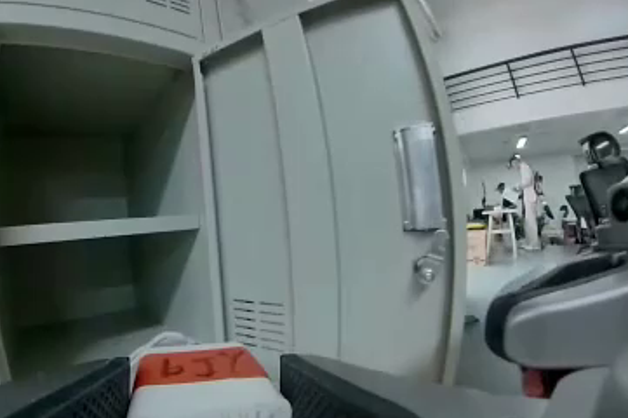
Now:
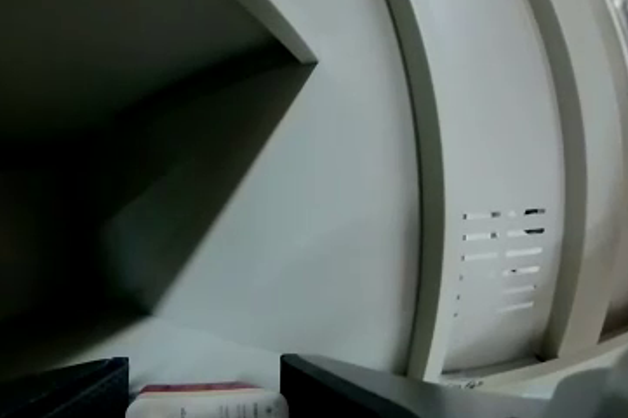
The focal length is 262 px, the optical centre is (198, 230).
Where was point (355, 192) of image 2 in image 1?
[208, 283]
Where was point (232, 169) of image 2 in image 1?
[181, 264]
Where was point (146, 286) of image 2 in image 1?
[159, 309]
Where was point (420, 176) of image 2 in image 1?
[221, 282]
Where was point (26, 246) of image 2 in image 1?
[108, 280]
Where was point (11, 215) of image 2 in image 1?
[101, 263]
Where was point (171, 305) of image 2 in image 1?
[166, 319]
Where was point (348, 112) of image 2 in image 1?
[207, 252]
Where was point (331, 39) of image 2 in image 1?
[204, 219]
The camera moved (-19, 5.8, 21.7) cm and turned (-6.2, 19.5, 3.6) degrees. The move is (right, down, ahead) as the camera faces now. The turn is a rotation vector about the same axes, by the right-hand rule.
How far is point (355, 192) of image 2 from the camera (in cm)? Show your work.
Match in image 1: (208, 283)
Lens distortion: too large to triangulate
Depth ~ 13.1 cm
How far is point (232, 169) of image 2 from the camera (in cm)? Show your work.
Match in image 1: (181, 264)
Lens distortion: small
Corrected for the turn = (181, 264) rotated by (6.2, -19.5, -3.6) degrees = (88, 241)
Shift in x = 88 - 232 = -144 px
Pixels from centre = 88 - 198 = -110 px
Depth = (focal length * move right - pixels from centre * move ahead) / shift = (262 * (-19) - (-110) * 21.7) / (-144) = (-4978 - (-2387)) / (-144) = -2591 / (-144) = 18.0 cm
